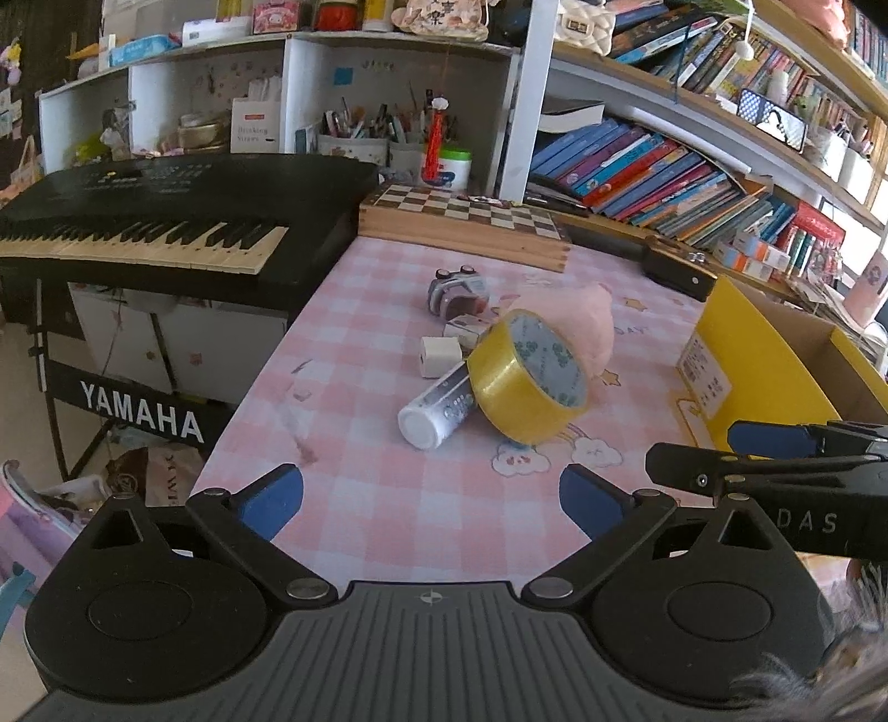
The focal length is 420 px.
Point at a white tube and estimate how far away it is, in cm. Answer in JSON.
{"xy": [439, 406], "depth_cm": 26.0}
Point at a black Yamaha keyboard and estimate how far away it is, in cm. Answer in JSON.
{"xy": [167, 222], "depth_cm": 48.1}
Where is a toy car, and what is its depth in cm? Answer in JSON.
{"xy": [458, 289], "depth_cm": 37.8}
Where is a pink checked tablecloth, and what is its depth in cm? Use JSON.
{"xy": [389, 500], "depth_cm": 23.7}
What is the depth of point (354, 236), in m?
0.533
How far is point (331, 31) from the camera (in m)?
0.513
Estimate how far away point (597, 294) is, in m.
0.318
